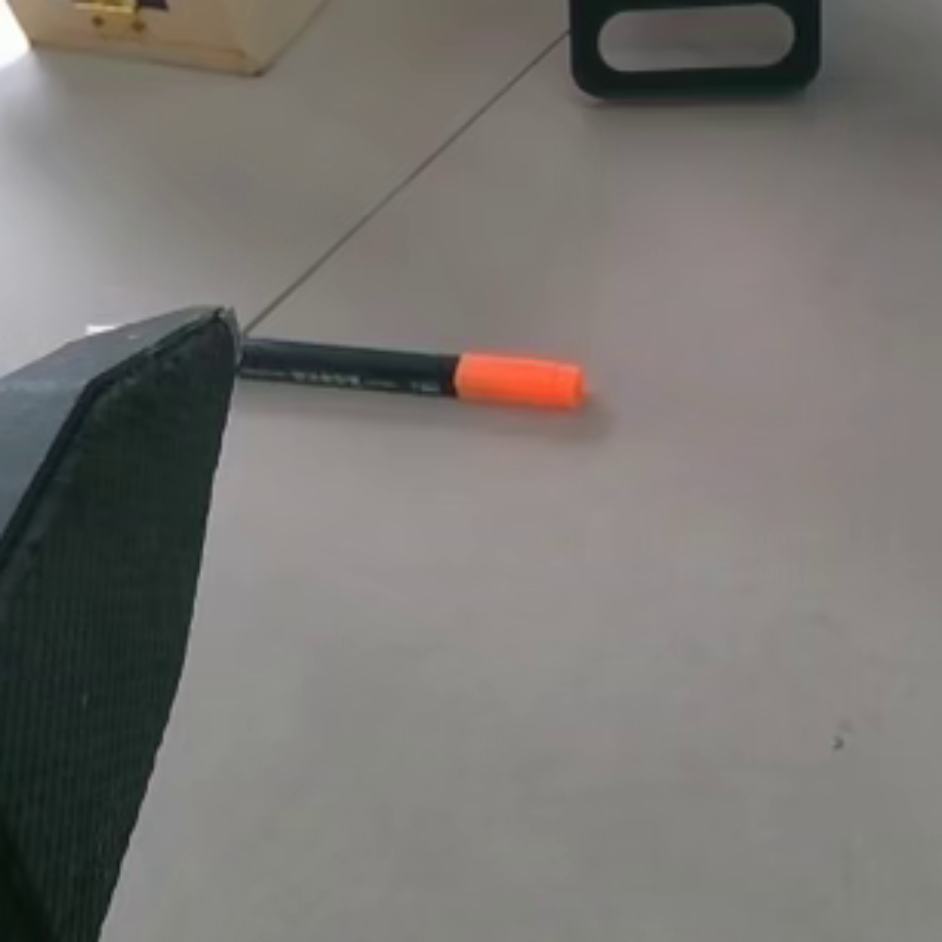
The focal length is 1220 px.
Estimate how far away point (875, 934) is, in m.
0.21
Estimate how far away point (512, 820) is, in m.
0.24
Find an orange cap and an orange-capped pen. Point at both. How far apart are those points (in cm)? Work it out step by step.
Orange cap: pixel (497, 380), depth ≈ 30.6 cm
Orange-capped pen: pixel (435, 377), depth ≈ 31.0 cm
Offset in the image plane ≈ 1.6 cm
Depth offset = 31.0 - 30.6 = 0.4 cm
Total distance = √(offset in the image plane² + depth offset²) = √(1.6² + 0.4²) = 1.6 cm
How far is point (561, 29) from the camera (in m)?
0.43
